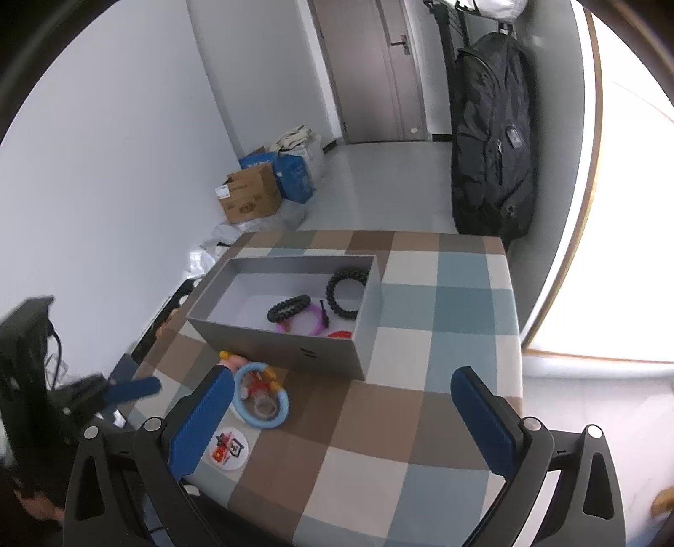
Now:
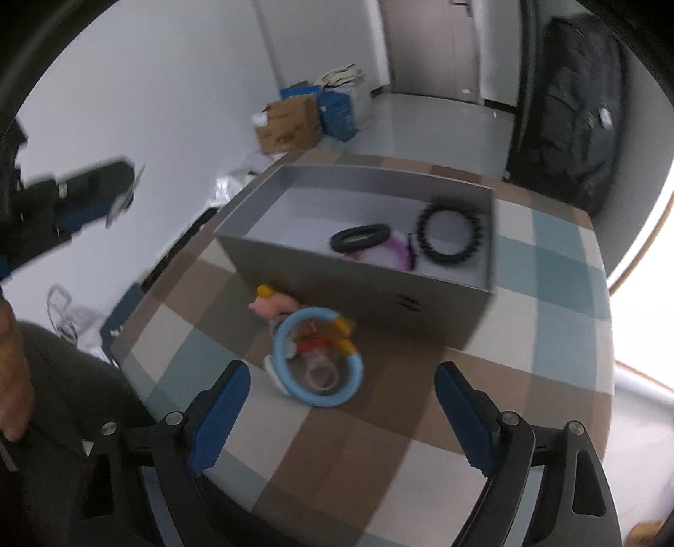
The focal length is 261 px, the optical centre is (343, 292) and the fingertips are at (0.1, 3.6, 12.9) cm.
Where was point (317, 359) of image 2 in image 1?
[260, 397]
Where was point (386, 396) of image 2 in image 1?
[309, 418]
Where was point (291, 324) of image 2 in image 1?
[241, 375]
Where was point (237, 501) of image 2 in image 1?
[217, 501]
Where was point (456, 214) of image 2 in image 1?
[352, 280]
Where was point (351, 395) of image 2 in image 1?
[284, 419]
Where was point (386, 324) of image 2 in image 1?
[305, 369]
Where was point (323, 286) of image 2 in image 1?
[260, 349]
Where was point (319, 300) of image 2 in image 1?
[258, 357]
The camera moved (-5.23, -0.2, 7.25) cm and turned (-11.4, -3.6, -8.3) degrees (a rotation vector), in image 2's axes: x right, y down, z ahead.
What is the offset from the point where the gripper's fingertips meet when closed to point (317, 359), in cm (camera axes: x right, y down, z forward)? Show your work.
Same point in image 1: (260, 397)
Lens distortion: too large to triangulate
Depth by eye ≈ 15.1 cm
Right of the camera ≈ -1.6 cm
Down from the camera ≈ 4.0 cm
Offset = (right, down, depth) - fingertips = (-1.6, 4.0, 15.1) - (0.1, 3.6, 12.9) = (-1.7, 0.4, 2.2) cm
Between the fingers? no
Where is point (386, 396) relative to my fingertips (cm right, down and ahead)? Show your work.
Same point in image 1: (309, 418)
Lens distortion: too large to triangulate
Depth by eye ≈ 14.3 cm
Right of the camera ≈ 2.5 cm
Down from the camera ≈ 6.1 cm
Offset = (right, down, depth) - fingertips = (2.5, 6.1, 14.3) - (0.1, 3.6, 12.9) = (2.4, 2.5, 1.4) cm
Between the fingers? no
